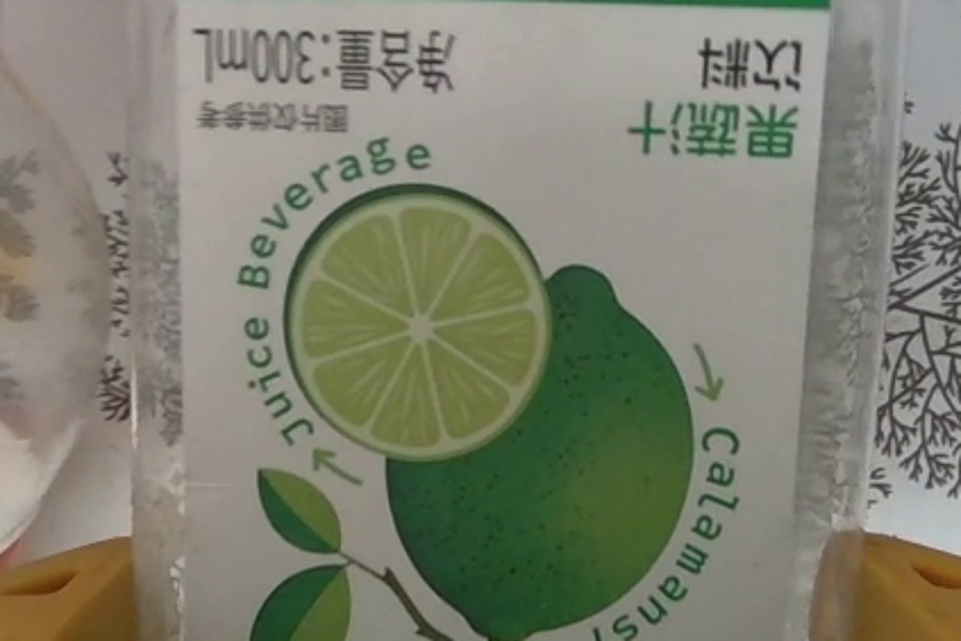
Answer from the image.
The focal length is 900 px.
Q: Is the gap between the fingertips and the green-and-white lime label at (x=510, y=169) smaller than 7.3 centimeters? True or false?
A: True
